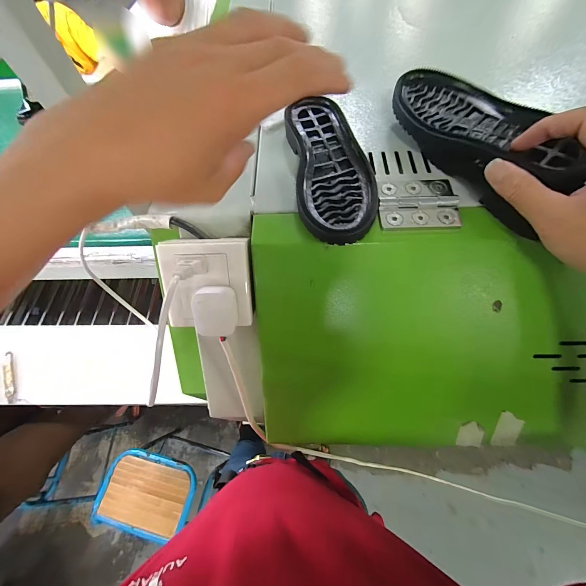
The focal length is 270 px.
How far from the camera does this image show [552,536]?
1.09 m

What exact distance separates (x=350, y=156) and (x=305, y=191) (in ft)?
0.23

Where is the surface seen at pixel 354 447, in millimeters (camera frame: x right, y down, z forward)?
(304, 761, 1349)

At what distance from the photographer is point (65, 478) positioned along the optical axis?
1.36 m

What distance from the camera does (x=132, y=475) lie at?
94.6 cm

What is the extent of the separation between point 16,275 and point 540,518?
177.3 centimetres

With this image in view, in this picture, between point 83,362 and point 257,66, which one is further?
point 83,362

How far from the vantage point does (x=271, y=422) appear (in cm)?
35.3

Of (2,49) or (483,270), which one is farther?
(483,270)

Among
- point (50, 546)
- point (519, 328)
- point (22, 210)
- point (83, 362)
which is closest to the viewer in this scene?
point (22, 210)

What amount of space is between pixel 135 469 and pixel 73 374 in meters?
0.45

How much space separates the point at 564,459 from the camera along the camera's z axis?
3.989ft

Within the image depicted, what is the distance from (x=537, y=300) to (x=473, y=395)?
12.5 centimetres

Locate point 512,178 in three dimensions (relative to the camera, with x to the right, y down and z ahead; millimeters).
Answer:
(188, -98, 234)

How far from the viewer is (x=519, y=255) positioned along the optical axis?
0.26 meters

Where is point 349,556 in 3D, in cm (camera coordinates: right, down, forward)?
(4.5, 21.2, 22.0)

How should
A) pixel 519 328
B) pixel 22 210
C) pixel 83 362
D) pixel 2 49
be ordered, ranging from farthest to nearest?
1. pixel 83 362
2. pixel 519 328
3. pixel 2 49
4. pixel 22 210

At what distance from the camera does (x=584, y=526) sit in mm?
1038

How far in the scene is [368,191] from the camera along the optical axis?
0.28m

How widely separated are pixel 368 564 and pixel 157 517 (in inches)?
38.05

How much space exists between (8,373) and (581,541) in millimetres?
2083

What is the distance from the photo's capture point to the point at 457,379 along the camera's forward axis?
1.012 ft

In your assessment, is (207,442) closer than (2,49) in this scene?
No
